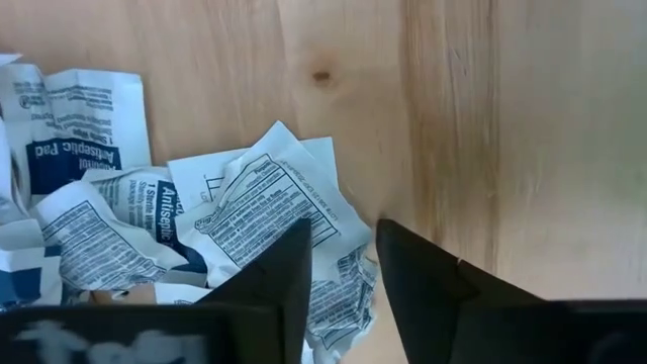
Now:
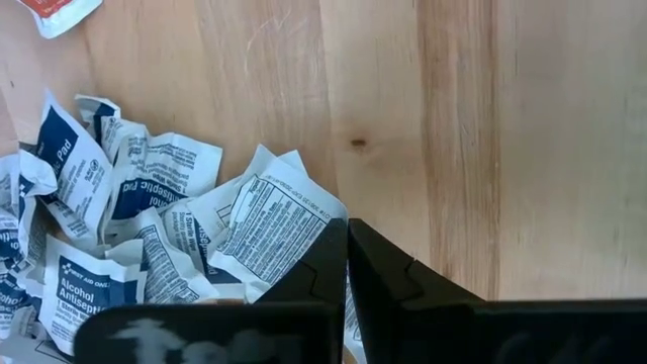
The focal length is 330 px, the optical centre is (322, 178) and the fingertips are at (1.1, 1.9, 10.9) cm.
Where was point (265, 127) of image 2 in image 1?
[203, 59]
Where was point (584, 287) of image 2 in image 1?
[598, 246]
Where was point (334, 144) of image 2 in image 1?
[291, 80]
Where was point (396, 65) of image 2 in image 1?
out of view
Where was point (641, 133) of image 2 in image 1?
out of view
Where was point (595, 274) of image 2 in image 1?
[612, 230]
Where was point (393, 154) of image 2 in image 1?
[366, 89]
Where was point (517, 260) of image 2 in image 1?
[520, 216]
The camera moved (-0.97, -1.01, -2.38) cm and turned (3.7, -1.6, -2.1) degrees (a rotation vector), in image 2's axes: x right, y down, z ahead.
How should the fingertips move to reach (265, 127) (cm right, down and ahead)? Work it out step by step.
In image 1: (203, 59)
Lens distortion: small
With the camera's turn undone = (203, 59) rotated by (-3.7, 1.6, 2.1) degrees = (220, 80)
Shift in y = 80 − 127 = -47 px
Pixels from centre = 80 − 178 = -98 px
Depth = (focal length × move down − pixels from centre × move ahead) / shift = (330 × (-1.01) − (-98) × (-2.38)) / (-47) = (-333.3 − 233.24) / (-47) = -566.54 / (-47) = 12.1 cm
Right of the camera = (x − centre x) × depth / focal length = (265 − 322) × 12.1 / 330 = -2.1 cm
Down from the camera = (y − centre y) × depth / focal length = (127 − 178) × 12.1 / 330 = -1.9 cm
Offset = (right, down, depth) − fingertips = (-2.1, -1.9, 12.1) − (1.1, 1.9, 10.9) = (-3.2, -3.8, 1.2) cm
If I closed now, would that point be between the fingertips? no
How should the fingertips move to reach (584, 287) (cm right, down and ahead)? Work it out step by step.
In image 1: (598, 246)
Lens distortion: small
With the camera's turn undone = (598, 246) rotated by (-3.7, 1.6, 2.1) degrees = (616, 281)
Shift in x = 616 − 584 = 32 px
Pixels from centre = 616 − 322 = 294 px
Depth = (focal length × move right − pixels from centre × move ahead) / shift = (330 × (-0.97) − 294 × (-2.38)) / 32 = (-320.1 − (-699.72)) / 32 = 379.62 / 32 = 11.9 cm
Right of the camera ≈ 9.6 cm
Down from the camera ≈ 4.0 cm
Offset = (right, down, depth) − fingertips = (9.6, 4.0, 11.9) − (1.1, 1.9, 10.9) = (8.5, 2.1, 1.0) cm
If I closed now, would that point be between the fingertips? no
